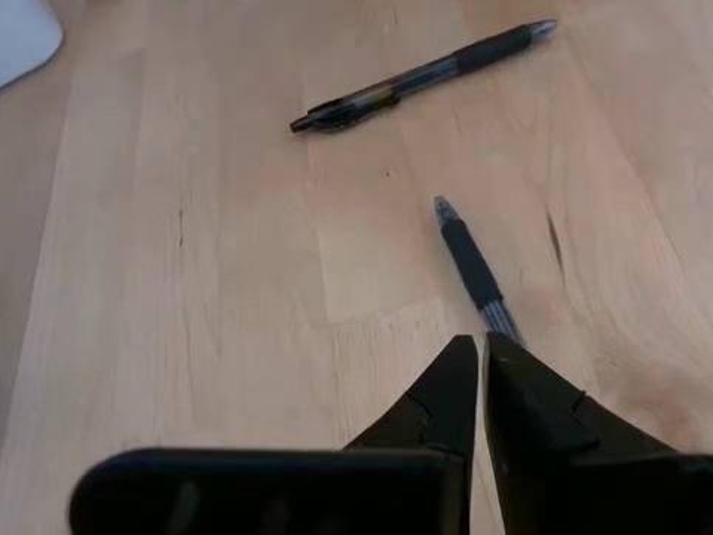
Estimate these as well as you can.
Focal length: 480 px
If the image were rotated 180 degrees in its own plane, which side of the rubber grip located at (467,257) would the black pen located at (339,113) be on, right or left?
right
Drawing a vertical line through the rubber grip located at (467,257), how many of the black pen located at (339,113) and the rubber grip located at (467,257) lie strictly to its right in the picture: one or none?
none
